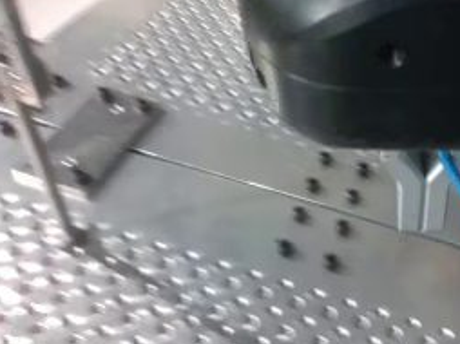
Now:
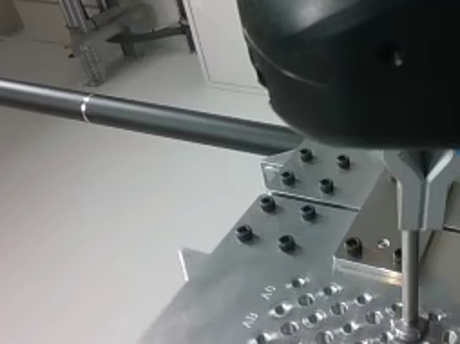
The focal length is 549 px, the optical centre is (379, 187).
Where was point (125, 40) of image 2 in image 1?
out of view
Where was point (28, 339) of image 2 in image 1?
out of view
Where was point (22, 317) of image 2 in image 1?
out of view
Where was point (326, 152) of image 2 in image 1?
[45, 70]
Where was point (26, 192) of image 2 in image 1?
out of view
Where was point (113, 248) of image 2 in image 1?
out of view
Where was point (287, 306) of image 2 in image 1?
out of view
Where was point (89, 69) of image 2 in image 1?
out of view
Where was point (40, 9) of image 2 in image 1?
out of view
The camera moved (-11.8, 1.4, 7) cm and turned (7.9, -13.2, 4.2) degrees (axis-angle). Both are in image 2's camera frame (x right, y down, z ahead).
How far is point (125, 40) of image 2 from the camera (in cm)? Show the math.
Match in image 1: out of view, so can't triangulate
Estimated depth ≈ 208.3 cm
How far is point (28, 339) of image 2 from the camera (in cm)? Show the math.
Match in image 1: out of view, so can't triangulate
Estimated depth ≈ 115.3 cm
